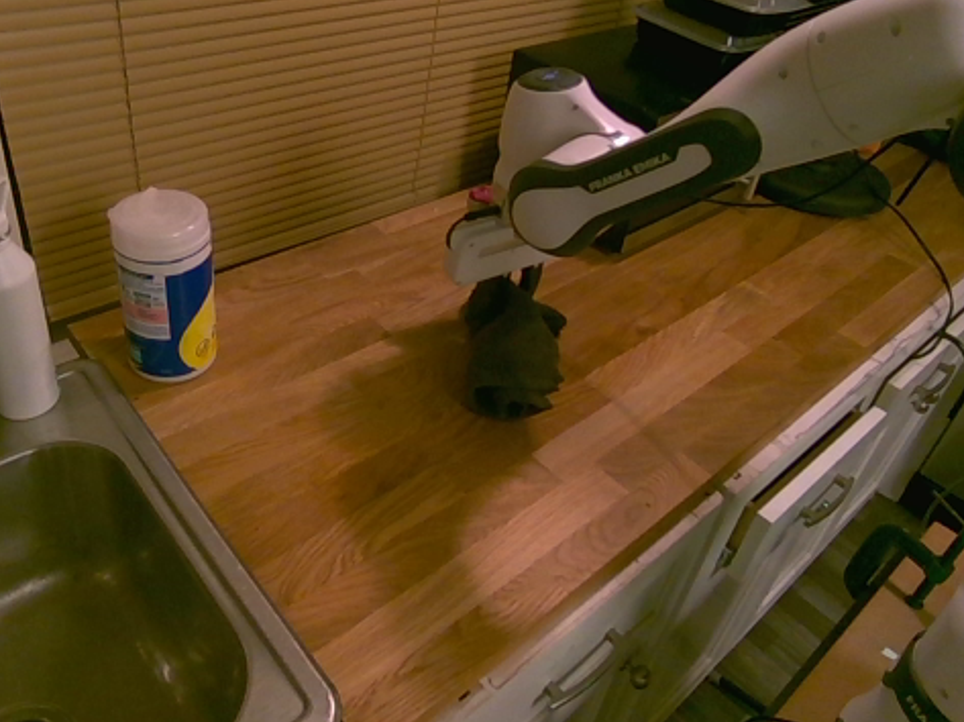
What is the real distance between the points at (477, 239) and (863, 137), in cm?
40.6
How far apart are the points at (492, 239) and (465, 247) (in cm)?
3.4
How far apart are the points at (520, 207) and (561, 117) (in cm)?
11.7
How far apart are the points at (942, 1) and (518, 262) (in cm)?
51.3
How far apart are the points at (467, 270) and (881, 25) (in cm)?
48.7
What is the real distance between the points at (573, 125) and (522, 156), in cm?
6.2
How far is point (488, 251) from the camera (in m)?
0.946
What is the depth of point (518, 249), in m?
0.963
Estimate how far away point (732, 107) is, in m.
0.639
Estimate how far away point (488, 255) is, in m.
0.947
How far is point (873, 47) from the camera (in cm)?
57.3
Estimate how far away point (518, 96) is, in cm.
83.5
